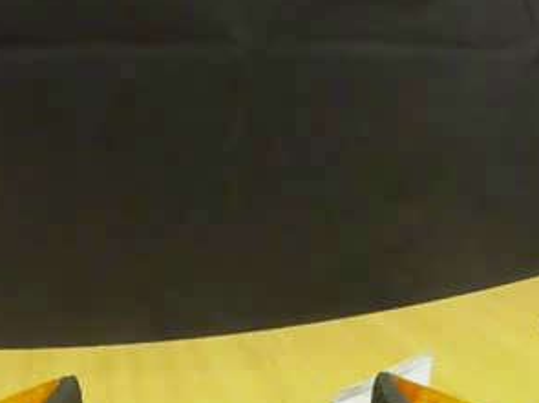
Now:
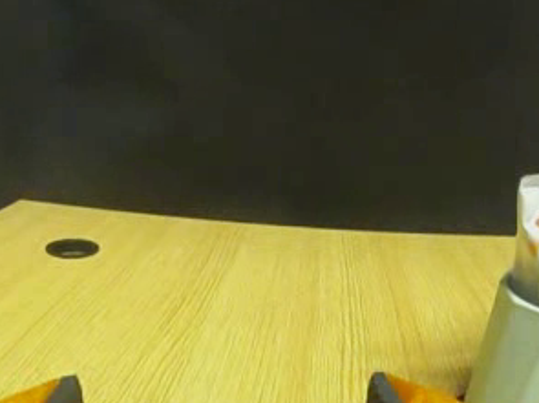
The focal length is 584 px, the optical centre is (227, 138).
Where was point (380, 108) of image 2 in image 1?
out of view
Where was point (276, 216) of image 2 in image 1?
out of view
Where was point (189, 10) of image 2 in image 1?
out of view
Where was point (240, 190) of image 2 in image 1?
out of view
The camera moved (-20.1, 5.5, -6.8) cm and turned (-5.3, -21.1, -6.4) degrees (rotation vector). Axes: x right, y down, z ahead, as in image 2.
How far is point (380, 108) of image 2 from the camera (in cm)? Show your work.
In image 1: out of view, so can't triangulate
Estimated depth ≈ 59.5 cm
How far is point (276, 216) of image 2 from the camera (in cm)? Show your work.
In image 1: out of view, so can't triangulate
Estimated depth ≈ 65.7 cm
